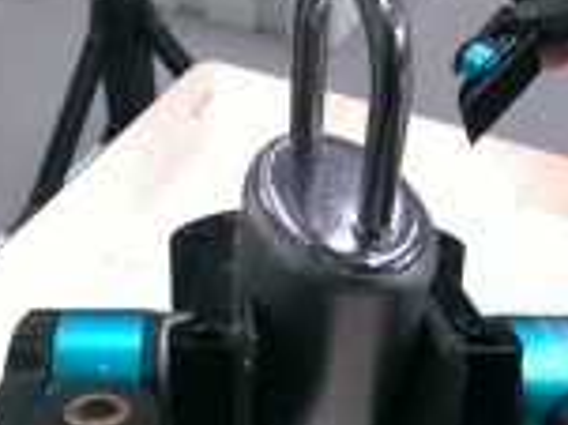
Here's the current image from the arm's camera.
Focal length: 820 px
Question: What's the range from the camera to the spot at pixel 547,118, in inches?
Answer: 72.2 inches

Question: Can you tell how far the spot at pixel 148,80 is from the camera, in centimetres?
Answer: 161.9 centimetres

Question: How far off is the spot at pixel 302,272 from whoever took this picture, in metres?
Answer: 0.081 metres

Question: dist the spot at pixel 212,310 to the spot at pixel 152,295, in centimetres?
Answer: 49.1 centimetres

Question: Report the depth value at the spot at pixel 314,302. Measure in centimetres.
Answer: 8.2 centimetres

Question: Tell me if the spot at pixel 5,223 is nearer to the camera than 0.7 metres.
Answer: no

